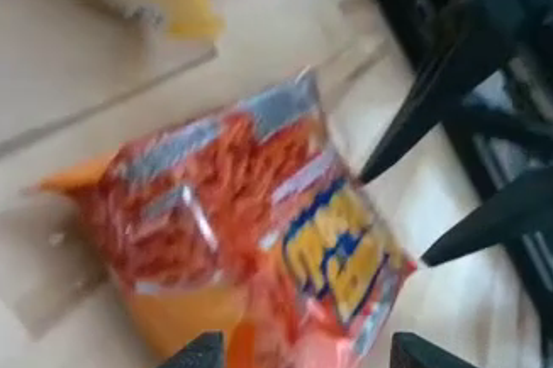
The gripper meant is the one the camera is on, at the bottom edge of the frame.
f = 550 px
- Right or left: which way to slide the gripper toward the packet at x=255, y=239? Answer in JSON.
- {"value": "left"}
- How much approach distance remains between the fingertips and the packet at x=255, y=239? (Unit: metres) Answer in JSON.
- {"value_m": 0.057}
